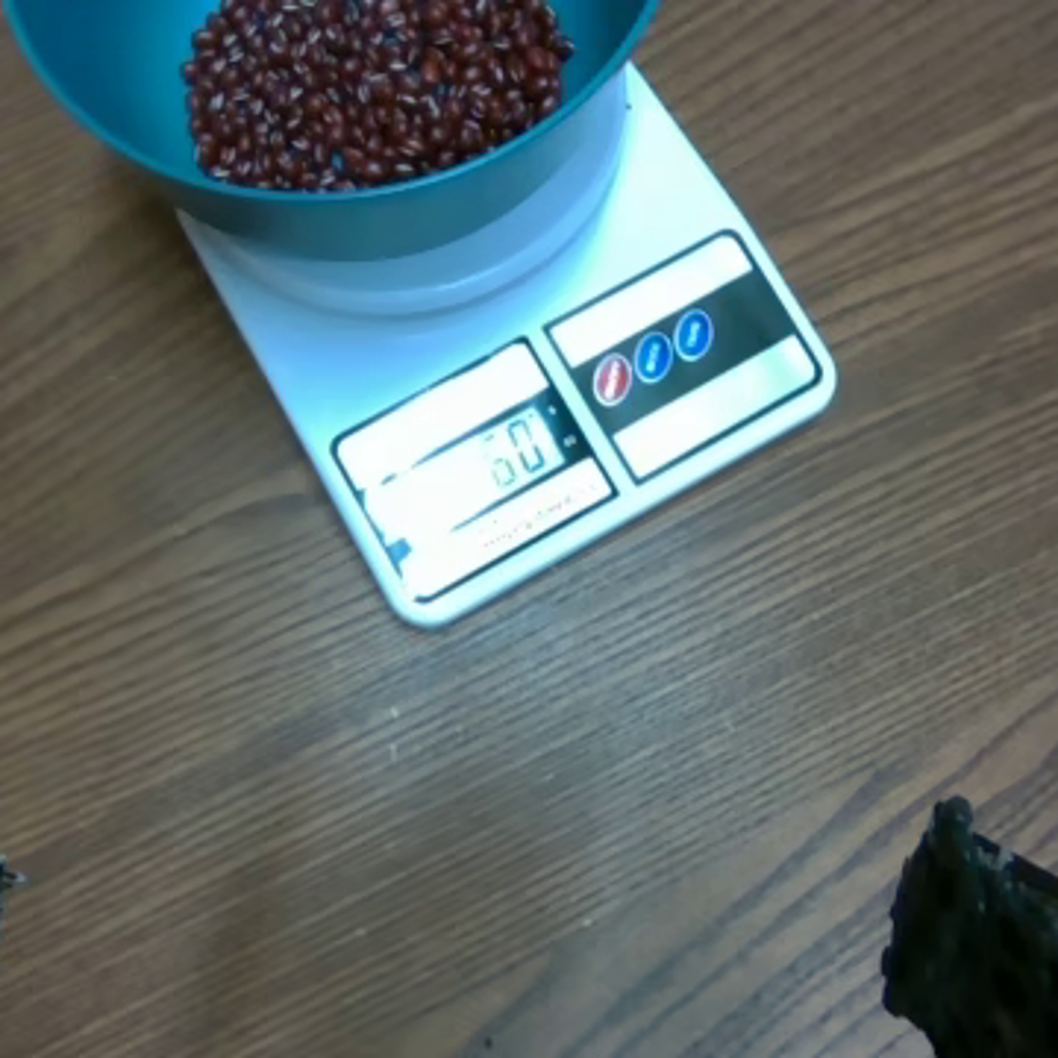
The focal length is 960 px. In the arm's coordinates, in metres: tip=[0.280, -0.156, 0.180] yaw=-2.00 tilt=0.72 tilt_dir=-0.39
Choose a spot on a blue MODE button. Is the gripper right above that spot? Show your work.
Blue MODE button: at (695, 327)
Spot straight below the gripper: (477, 820)
Gap right in the picture: about 0.065 m
Gap up in the picture: about 0.143 m
Picture right, in the arm's axes = (cos(yaw), sin(yaw)) = (cos(-2.00), sin(-2.00)) = (-0.416, -0.909)
Picture up, in the arm's axes = (-sin(yaw), cos(yaw)) = (0.909, -0.416)
Move = gap right * picture right + gap up * picture up = 0.065 * (-0.416, -0.909) + 0.143 * (0.909, -0.416) = (0.103, -0.119) m
New position = tip + move = (0.280, -0.156) + (0.103, -0.119) = (0.383, -0.275) m
Distance to move = sqrt(0.103^2 + (-0.119)^2) = 0.157 m
Lined up (within 0.02 m)? 0.157 >= 0.02, so no
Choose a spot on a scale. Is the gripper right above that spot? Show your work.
Scale: at (524, 377)
Spot straight below the gripper: (477, 820)
Gap right in the picture: about 0.014 m
Gap up in the picture: about 0.127 m
Picture right, in the arm's axes = (cos(yaw), sin(yaw)) = (cos(-2.00), sin(-2.00)) = (-0.416, -0.909)
Picture up, in the arm's axes = (-sin(yaw), cos(yaw)) = (0.909, -0.416)
Move = gap right * picture right + gap up * picture up = 0.014 * (-0.416, -0.909) + 0.127 * (0.909, -0.416) = (0.110, -0.066) m
New position = tip + move = (0.280, -0.156) + (0.110, -0.066) = (0.390, -0.222) m
Distance to move = sqrt(0.110^2 + (-0.066)^2) = 0.128 m
Lined up (within 0.02 m)? 0.128 >= 0.02, so no
